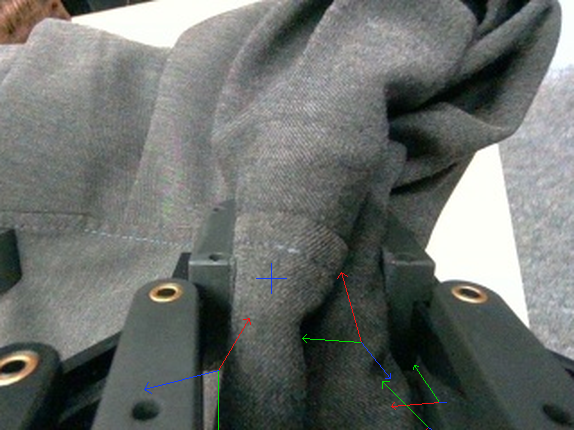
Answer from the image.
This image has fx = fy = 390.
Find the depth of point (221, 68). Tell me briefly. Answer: Estimated at 12.3 centimeters.
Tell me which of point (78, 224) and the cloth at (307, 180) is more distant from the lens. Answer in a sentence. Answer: Point (78, 224), it's more distant.
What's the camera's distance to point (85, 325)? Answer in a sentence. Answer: The depth is 9.8 centimeters.
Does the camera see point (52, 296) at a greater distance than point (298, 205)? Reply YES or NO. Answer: YES.
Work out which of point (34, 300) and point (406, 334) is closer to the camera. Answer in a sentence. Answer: Point (406, 334) is in front.
